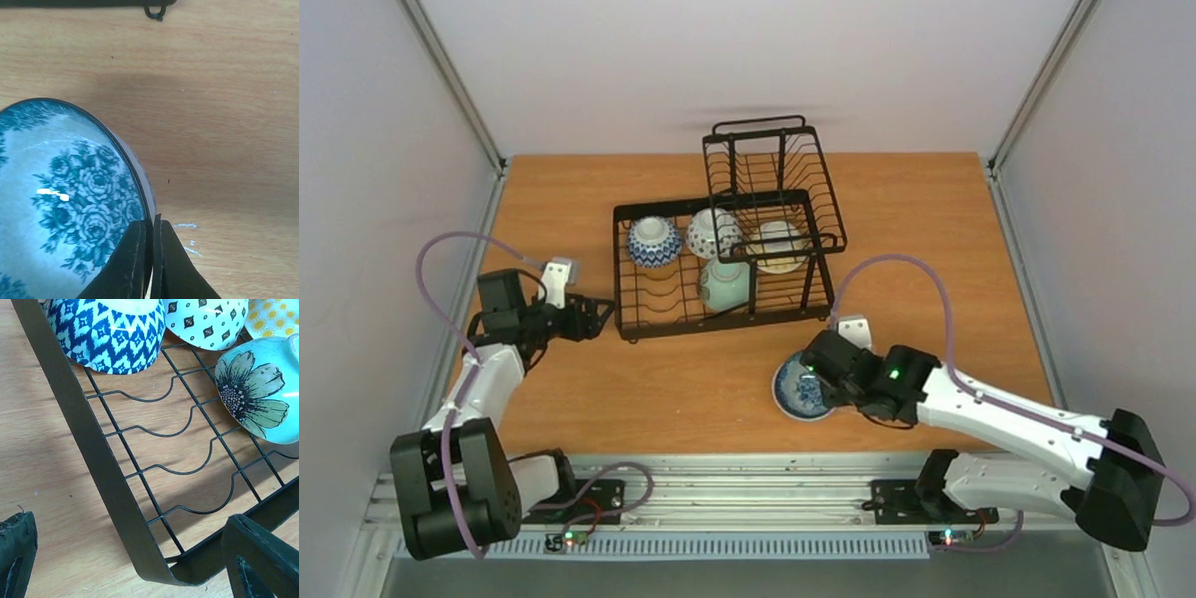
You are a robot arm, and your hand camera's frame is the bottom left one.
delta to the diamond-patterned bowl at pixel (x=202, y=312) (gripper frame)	70 mm right / 70 mm up / 213 mm forward.
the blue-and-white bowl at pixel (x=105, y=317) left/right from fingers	19 mm left.
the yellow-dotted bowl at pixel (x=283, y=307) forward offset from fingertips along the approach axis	269 mm.
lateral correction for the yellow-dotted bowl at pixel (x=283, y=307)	Right.
